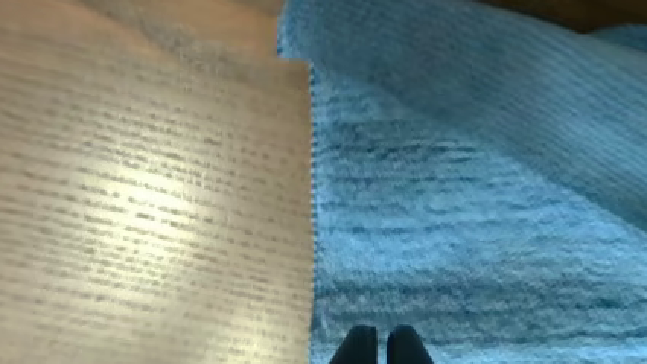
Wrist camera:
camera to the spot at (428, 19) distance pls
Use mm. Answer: roughly 121 mm
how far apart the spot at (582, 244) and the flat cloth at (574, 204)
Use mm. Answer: roughly 14 mm
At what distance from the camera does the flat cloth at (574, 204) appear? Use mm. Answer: roughly 138 mm
